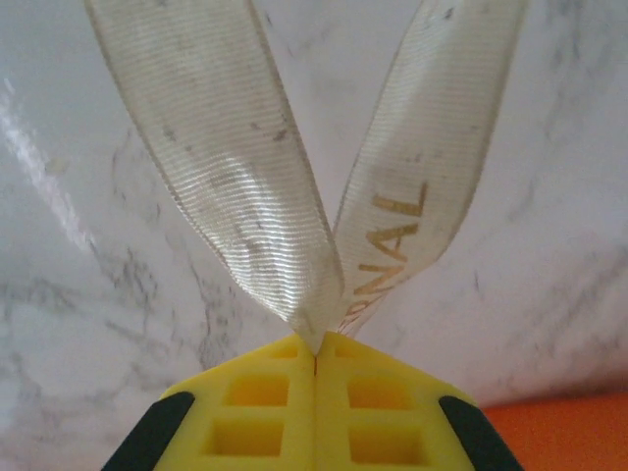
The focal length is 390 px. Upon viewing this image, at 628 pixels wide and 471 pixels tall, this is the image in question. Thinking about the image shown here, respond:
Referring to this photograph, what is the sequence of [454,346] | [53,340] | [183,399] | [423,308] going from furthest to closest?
[454,346], [423,308], [53,340], [183,399]

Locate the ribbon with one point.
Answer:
(245,186)

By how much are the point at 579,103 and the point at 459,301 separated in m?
0.09

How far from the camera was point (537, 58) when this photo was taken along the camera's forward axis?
0.345 ft

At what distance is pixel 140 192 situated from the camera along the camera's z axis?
0.11 metres

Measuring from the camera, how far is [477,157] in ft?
0.39

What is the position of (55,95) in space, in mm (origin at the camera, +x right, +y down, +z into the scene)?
(-60, -32, 89)

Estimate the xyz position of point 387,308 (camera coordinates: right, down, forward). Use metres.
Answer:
(0.032, 0.032, 0.164)

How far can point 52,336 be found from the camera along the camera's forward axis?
0.451 ft

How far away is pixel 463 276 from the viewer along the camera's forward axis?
160mm

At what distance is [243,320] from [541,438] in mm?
192

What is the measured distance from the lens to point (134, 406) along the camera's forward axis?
17.5cm

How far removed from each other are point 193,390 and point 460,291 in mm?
132

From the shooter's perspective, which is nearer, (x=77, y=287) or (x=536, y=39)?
(x=536, y=39)

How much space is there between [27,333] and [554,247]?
206 millimetres

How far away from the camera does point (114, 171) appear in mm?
103

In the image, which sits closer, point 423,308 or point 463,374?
point 423,308

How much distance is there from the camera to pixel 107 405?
0.17 metres
